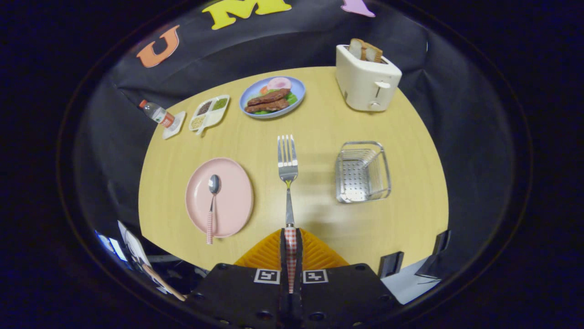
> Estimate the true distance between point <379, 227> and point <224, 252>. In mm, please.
374
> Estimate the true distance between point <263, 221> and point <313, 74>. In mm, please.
568
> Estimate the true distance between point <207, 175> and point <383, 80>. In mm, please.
504
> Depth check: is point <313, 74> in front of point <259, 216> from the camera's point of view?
No
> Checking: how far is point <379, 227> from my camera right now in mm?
252
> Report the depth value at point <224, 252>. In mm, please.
277
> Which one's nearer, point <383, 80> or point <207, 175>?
point <383, 80>
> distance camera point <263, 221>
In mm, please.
298
